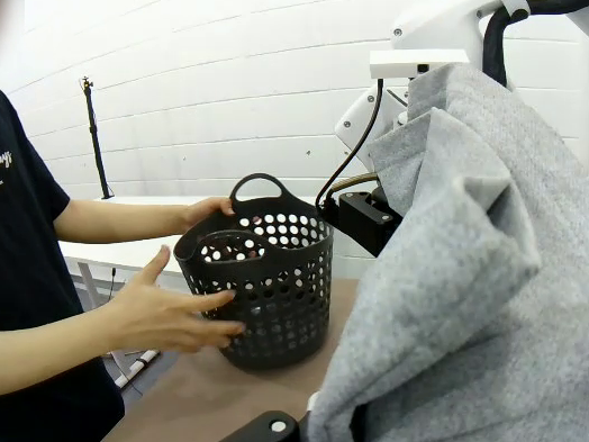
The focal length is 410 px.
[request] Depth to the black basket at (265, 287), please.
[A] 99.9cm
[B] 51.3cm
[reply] B
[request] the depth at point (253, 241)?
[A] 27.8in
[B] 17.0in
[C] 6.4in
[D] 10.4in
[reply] A
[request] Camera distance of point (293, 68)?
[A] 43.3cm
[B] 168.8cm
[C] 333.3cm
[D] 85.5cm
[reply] B
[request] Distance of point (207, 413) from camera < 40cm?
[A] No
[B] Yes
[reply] A
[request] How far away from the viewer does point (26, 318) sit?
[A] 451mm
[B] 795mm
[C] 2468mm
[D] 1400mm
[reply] A
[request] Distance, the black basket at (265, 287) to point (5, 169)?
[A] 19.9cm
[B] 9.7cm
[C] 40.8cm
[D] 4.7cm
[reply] C
